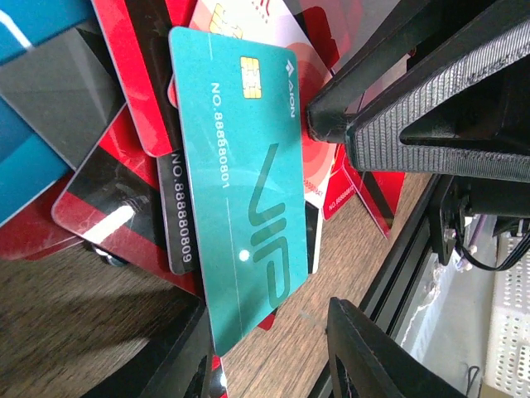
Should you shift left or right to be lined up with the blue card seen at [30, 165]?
Left
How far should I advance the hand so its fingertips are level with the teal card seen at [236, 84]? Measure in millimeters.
21 millimeters
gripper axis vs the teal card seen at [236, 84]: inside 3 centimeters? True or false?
False
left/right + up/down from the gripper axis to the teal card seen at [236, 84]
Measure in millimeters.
Left 9 millimeters and up 63 millimeters
